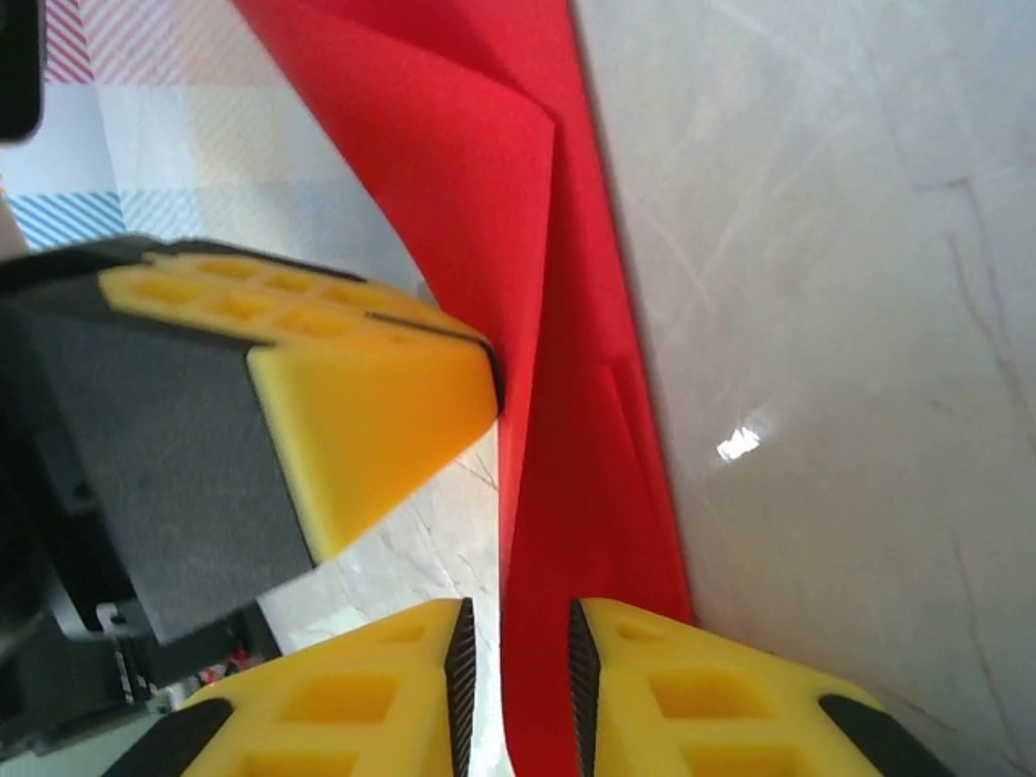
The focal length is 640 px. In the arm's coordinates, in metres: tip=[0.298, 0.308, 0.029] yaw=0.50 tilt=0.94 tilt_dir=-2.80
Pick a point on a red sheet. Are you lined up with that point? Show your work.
Red sheet: pixel (450, 101)
Going straight down, the gripper lands at: (589, 595)
Offset right in the image ~ -0.028 m
Offset up in the image ~ 0.074 m
Image right, in the arm's axes = (cos(yaw), sin(yaw)) = (cos(0.50), sin(0.50)) = (0.878, 0.479)
Image up, in the arm's axes = (-sin(yaw), cos(yaw)) = (-0.479, 0.878)
Move = offset right * image right + offset up * image up = -0.028 * (0.878, 0.479) + 0.074 * (-0.479, 0.878) = (-0.060, 0.052) m
Target = tip + move = (0.298, 0.308) + (-0.060, 0.052) = (0.238, 0.360) m
Distance to move = sqrt((-0.060)**2 + 0.052**2) = 0.079 m
Lined up (within 0.02 m)? 0.079 >= 0.02, so no
